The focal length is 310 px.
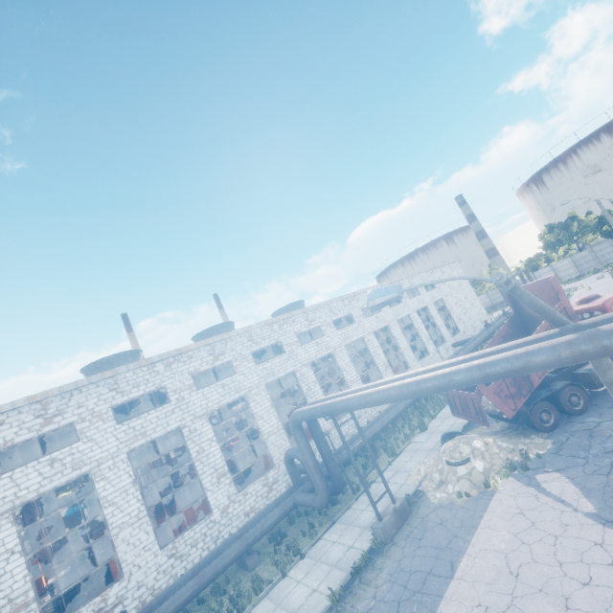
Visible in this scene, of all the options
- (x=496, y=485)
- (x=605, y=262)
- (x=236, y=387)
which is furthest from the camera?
(x=605, y=262)

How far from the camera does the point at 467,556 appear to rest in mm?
9109

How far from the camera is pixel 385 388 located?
9844 millimetres

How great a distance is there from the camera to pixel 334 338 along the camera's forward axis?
1089 inches

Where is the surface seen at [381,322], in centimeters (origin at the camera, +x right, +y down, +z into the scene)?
(793, 167, 3234)

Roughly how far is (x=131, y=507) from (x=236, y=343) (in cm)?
1067

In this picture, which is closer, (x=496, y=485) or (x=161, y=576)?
(x=496, y=485)

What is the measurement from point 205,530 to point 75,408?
9.48m

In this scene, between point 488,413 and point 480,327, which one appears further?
point 480,327

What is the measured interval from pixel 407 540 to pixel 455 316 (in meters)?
35.8

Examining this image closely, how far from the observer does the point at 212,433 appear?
18844 mm

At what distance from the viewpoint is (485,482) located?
1153cm

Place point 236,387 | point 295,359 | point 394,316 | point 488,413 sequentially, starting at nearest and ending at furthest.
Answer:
point 488,413 → point 236,387 → point 295,359 → point 394,316

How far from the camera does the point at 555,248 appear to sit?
179ft

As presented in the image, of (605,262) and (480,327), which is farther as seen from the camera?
(605,262)

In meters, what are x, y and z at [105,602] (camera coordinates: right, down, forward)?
(-8.93, 13.19, 13.64)

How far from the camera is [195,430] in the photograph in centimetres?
1841

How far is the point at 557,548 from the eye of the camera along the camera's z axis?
26.5 feet

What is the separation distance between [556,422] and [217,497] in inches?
690

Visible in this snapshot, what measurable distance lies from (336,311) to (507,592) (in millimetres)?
22677

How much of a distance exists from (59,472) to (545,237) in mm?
71874

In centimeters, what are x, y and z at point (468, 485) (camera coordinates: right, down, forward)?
(638, 702, 1205)

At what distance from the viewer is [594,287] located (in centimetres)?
3781
